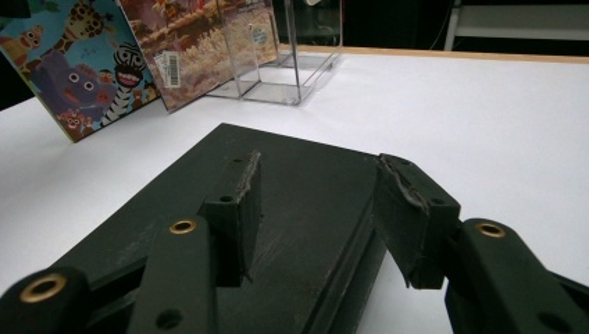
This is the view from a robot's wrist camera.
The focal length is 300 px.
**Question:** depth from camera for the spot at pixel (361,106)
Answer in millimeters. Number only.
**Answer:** 316

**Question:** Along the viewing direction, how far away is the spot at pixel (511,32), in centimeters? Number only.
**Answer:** 148.8

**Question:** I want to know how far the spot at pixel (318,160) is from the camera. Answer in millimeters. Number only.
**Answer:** 194

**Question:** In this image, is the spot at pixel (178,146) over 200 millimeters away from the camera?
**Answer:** Yes

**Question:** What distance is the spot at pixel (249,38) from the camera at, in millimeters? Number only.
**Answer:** 373

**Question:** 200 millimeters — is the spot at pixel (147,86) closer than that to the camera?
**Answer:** No

